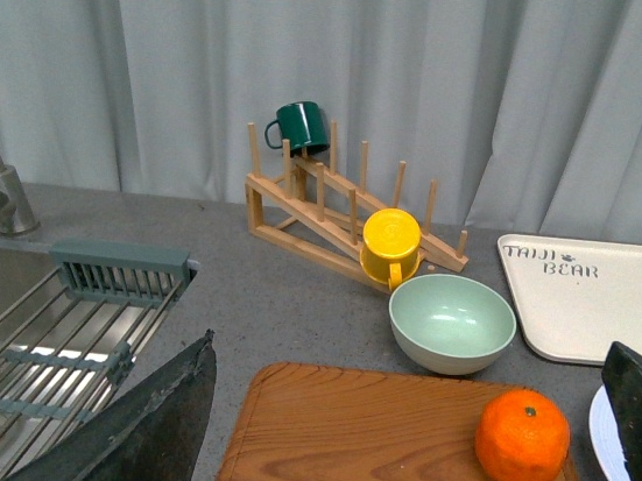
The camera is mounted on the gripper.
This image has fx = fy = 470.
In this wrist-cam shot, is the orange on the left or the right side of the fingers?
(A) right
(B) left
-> (A) right
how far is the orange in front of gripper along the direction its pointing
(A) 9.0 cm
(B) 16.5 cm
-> (B) 16.5 cm
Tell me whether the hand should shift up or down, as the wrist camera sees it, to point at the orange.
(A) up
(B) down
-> (B) down
